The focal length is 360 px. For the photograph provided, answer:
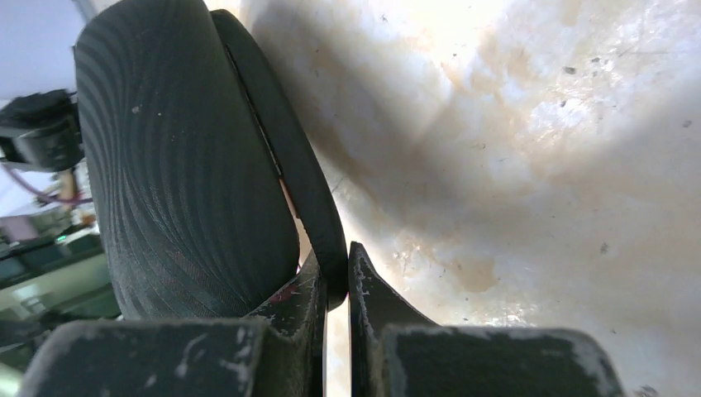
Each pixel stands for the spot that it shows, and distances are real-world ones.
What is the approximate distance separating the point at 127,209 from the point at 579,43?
15.0cm

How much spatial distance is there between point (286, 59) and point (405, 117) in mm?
83

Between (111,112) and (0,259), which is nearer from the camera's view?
(111,112)

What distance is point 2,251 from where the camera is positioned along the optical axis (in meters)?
2.626

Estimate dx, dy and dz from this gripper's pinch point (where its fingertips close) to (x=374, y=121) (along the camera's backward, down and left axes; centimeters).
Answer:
(0.0, -5.4, -1.4)

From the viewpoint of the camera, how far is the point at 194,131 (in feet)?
0.432

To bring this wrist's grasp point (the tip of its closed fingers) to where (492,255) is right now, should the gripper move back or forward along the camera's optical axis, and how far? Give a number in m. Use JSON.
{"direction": "back", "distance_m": 0.023}

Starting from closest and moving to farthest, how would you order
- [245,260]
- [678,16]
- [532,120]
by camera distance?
1. [678,16]
2. [532,120]
3. [245,260]

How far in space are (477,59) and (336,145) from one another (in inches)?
3.28

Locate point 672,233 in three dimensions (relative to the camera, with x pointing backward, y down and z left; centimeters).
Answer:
(-8.3, 0.8, -7.6)

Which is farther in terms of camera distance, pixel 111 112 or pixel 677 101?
pixel 111 112

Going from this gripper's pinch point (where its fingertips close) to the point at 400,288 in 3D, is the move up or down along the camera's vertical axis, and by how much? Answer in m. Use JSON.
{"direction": "down", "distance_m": 0.022}

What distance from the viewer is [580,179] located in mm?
95

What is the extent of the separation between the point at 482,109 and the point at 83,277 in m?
3.788

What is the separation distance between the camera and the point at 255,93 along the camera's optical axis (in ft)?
0.459

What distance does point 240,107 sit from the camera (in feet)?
0.447

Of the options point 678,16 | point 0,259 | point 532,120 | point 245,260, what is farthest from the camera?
point 0,259

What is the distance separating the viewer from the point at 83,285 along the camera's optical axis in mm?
3015

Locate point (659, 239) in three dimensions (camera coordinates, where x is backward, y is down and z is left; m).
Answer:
(-0.086, 0.009, -0.075)

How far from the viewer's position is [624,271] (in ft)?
0.310

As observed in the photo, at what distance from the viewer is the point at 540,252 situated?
0.365 feet

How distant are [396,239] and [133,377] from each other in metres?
0.141

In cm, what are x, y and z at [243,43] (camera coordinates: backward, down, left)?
(-14.8, -6.5, 4.5)

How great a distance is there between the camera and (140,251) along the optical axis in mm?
127

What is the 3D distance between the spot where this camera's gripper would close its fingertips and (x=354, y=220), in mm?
39

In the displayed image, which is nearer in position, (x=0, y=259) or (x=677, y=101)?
(x=677, y=101)

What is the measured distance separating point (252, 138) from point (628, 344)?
13.6 centimetres
